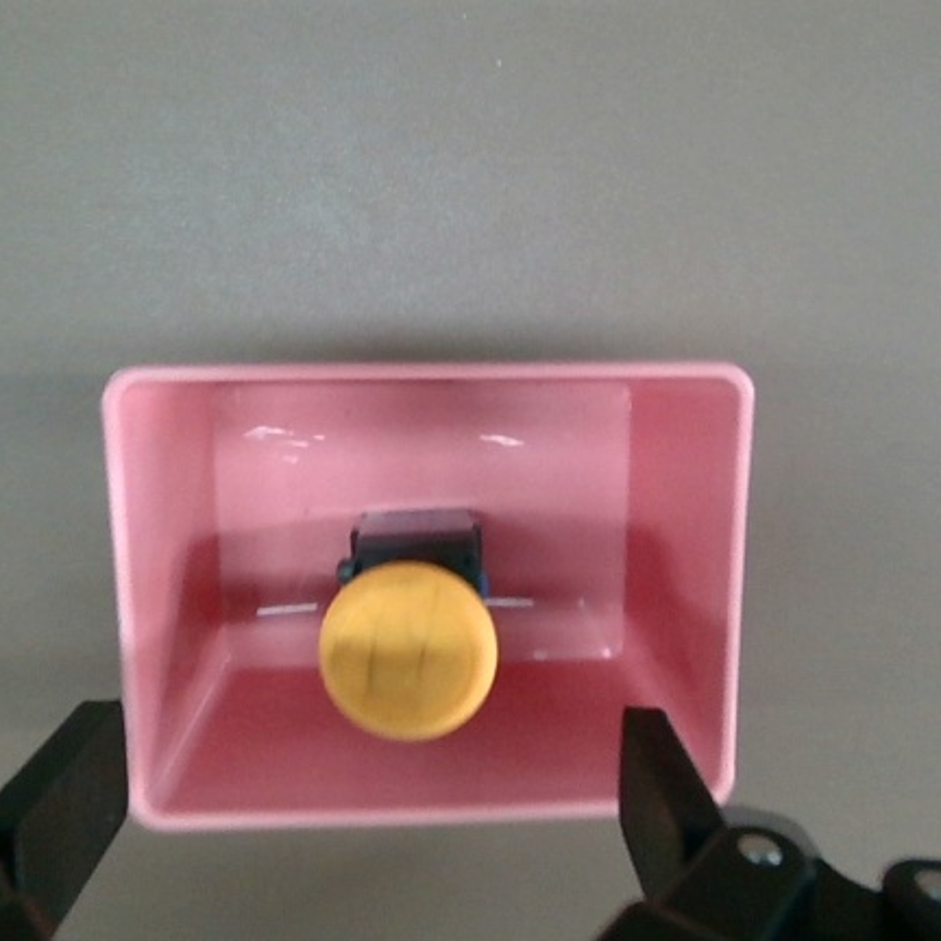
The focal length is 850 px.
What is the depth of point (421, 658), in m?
0.179
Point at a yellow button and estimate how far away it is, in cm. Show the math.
Location: (410, 648)
Endpoints: (409, 563), (409, 739)
Span in the image = 739 − 563 = 176 px
Actual span ≈ 3.7 cm
Depth = focal length × actual span / span in the image = 850 × 3.7 / 176 = 17.9 cm
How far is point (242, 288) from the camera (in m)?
0.252
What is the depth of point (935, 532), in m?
0.276
